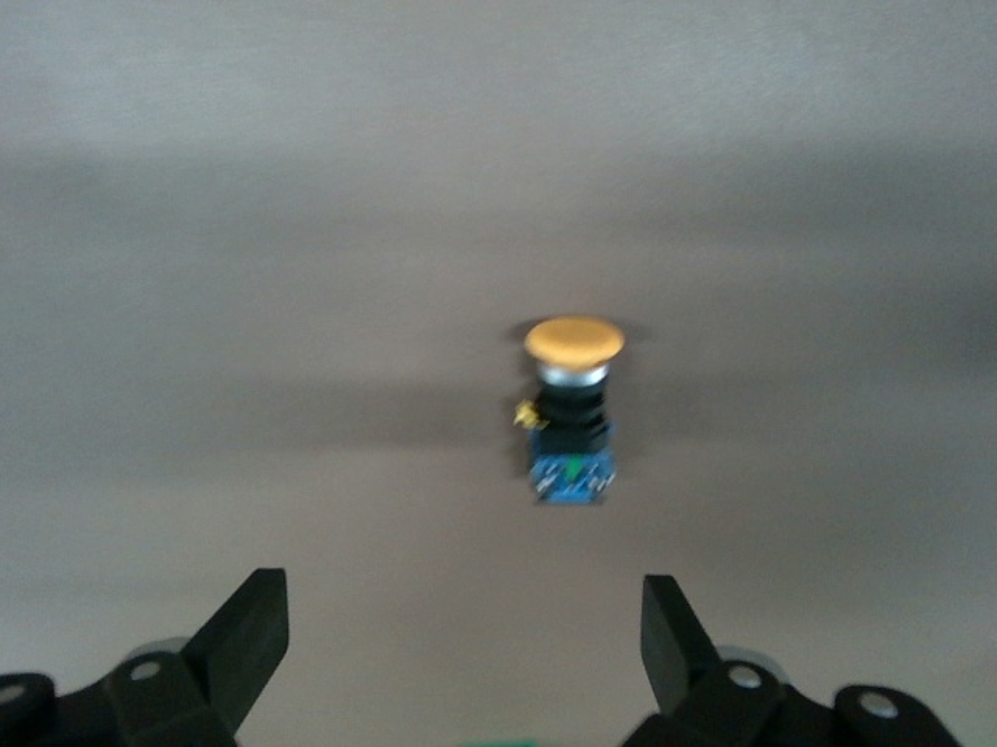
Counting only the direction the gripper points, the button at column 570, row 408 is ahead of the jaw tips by 100 mm.
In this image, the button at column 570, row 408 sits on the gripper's right.
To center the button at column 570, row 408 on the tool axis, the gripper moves 39 mm to the right and 42 mm up.
